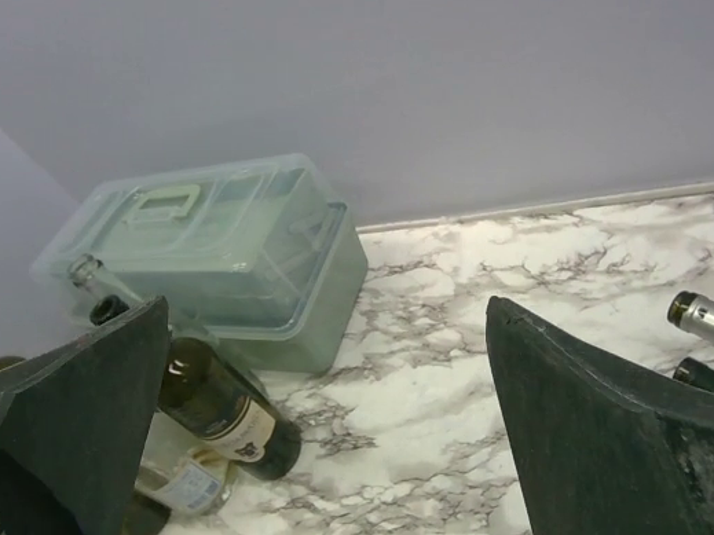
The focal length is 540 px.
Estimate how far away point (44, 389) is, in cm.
8.9
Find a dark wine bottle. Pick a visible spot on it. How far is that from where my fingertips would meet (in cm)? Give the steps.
Where the fingertips would meet: pixel (325, 312), depth ≈ 14.9 cm
Dark wine bottle: pixel (207, 396), depth ≈ 50.1 cm
Ahead = object depth - fingertip depth = 50.1 - 14.9 = 35.2 cm
Right of the fingertips ≈ -12.4 cm
Down from the fingertips ≈ 12.5 cm
Distance = sqrt(ahead^2 + right^2 + down^2) = sqrt(35.2^2 + (-12.4)^2 + 12.5^2) = 39.4 cm
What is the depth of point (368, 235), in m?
0.82
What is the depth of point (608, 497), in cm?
7.9
